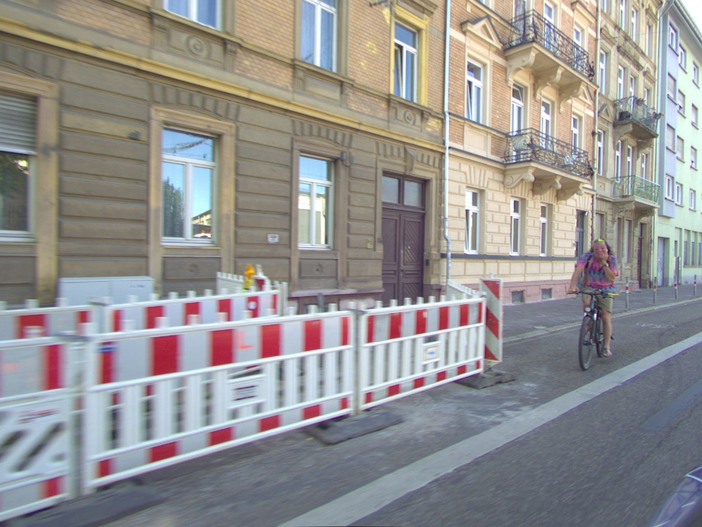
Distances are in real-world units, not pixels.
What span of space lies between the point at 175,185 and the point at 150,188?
3.20 feet

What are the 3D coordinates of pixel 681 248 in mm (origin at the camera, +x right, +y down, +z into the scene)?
(20898, -933, 27560)

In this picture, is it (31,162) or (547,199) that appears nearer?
(31,162)

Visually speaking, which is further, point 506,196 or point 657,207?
point 657,207

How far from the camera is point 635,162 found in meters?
21.5

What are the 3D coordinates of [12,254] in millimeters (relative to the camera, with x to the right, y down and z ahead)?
(-4421, -107, 5683)

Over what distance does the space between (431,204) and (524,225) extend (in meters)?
4.94

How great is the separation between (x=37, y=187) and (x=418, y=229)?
806cm

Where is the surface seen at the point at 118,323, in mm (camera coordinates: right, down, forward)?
(-2040, 511, 3825)

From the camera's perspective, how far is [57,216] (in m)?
5.97

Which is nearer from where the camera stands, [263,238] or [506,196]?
[263,238]

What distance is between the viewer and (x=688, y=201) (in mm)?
27739

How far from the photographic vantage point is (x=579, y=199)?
16.9m

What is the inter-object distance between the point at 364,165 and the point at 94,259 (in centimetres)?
562

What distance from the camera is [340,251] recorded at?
9.26 meters

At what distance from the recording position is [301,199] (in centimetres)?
951

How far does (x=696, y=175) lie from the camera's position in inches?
1139

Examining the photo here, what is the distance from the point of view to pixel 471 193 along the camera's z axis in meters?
13.2

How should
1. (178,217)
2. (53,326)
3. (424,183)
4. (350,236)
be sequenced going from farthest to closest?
(424,183), (350,236), (178,217), (53,326)

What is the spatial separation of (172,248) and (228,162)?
173 cm

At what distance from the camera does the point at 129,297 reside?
619 cm

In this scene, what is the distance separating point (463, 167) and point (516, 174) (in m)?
2.20

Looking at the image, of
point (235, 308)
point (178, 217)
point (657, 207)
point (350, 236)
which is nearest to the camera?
point (235, 308)
